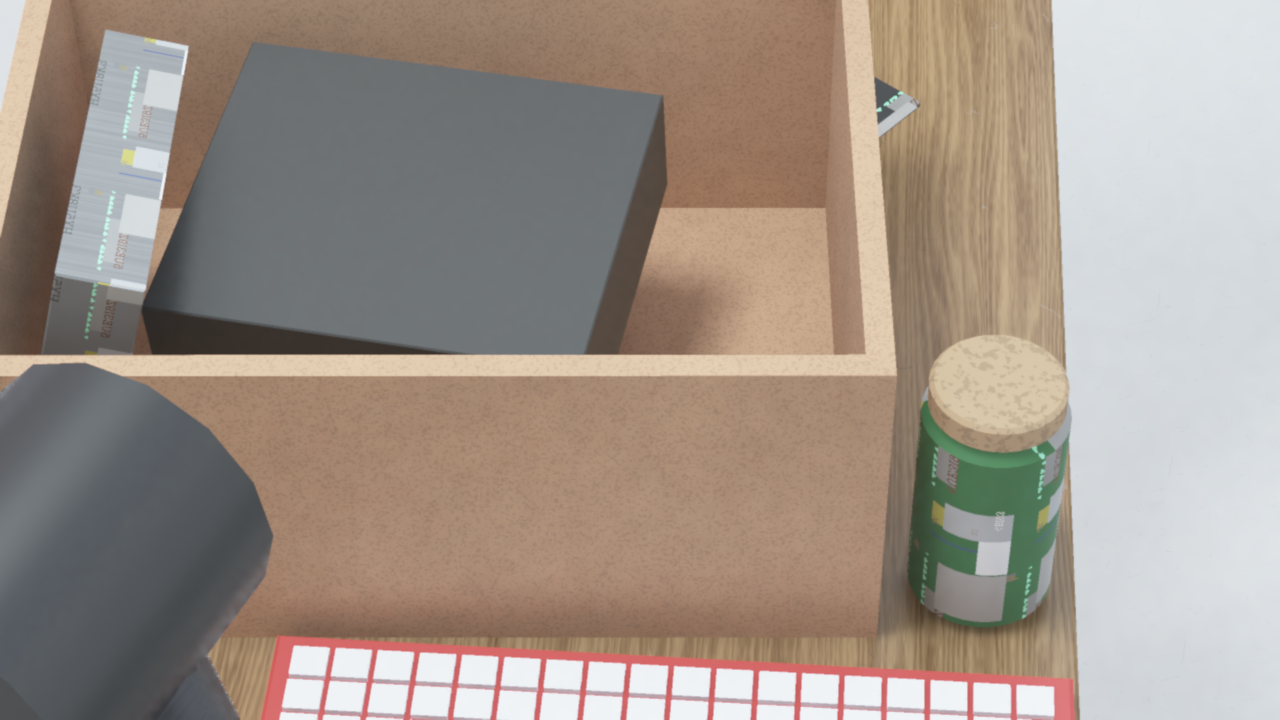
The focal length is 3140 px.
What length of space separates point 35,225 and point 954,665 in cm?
46.8

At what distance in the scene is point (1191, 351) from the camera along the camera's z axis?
2.769 m

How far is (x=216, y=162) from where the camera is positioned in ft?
4.783

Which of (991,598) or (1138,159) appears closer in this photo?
(991,598)

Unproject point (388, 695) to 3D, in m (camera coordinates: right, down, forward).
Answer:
(-0.111, 0.148, 1.387)

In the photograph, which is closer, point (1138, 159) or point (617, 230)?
point (617, 230)

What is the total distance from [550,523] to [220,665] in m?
0.171

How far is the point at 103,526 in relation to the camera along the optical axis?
0.894 m

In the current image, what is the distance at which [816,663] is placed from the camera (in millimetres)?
1421

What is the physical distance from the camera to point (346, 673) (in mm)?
1396

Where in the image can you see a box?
(411, 214)

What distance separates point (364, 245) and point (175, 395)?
14.0cm

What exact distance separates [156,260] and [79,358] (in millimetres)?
291

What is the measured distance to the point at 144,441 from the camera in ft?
2.999

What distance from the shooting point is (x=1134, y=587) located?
2.576 m

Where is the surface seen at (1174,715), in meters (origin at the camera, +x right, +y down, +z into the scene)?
(0.423, 0.281, 2.482)

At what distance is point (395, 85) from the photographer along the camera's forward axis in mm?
1486
